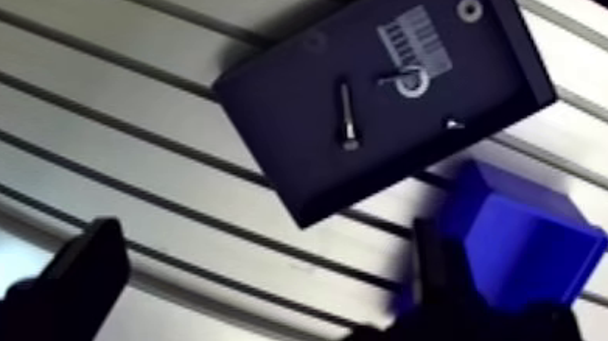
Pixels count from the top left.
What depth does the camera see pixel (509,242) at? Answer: 18.3 in
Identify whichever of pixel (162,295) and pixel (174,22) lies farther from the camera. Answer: pixel (162,295)
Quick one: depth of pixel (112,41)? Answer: 16.8 in
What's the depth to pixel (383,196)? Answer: 18.0 in
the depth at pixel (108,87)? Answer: 17.4 in
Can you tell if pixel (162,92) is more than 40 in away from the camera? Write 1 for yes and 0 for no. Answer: 0
